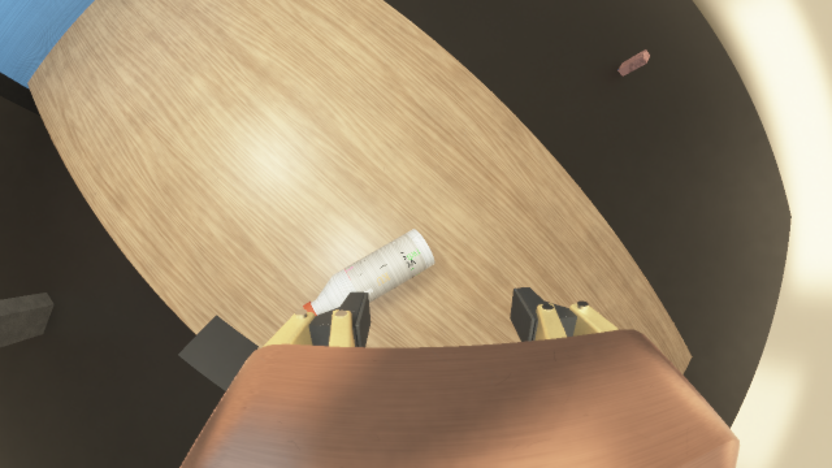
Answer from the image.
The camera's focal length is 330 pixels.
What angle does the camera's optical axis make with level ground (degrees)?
Roughly 77°
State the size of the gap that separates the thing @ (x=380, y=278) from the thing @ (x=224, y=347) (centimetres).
Roughly 11.4 cm
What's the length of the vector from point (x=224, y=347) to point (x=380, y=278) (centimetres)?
Roughly 27.4 cm
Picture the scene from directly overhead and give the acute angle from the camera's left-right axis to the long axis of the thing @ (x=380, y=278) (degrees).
Roughly 30°
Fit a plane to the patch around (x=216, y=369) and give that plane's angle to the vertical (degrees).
Roughly 24°
